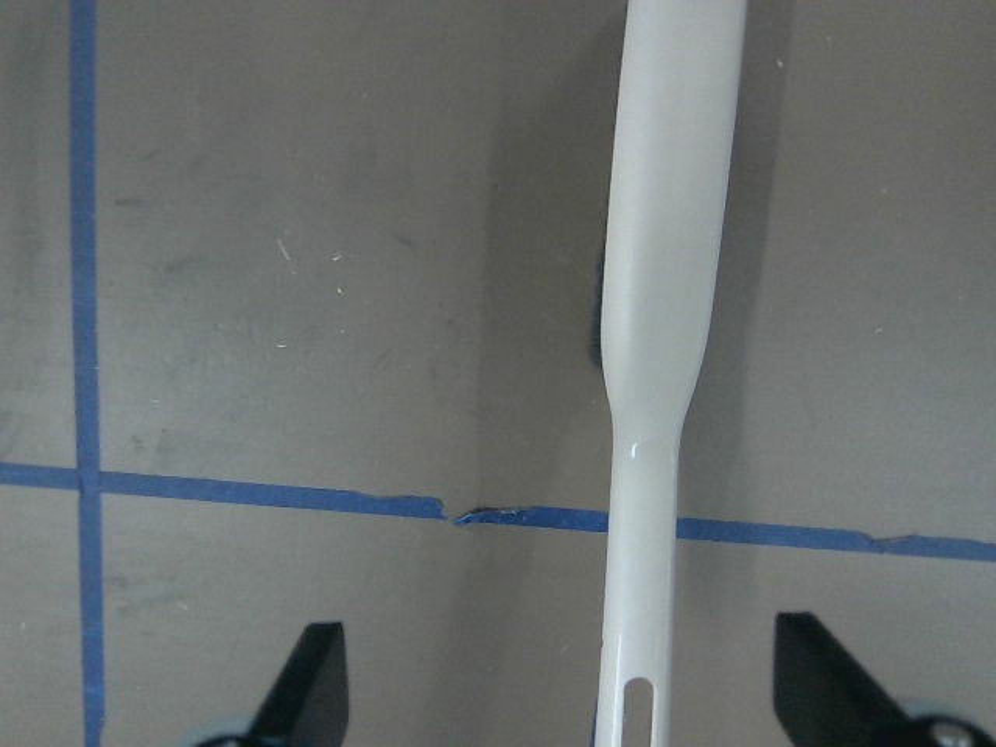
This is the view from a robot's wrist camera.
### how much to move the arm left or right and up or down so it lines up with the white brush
right: 0.045 metres, up: 0.155 metres

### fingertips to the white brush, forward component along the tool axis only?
approximately 0.086 metres

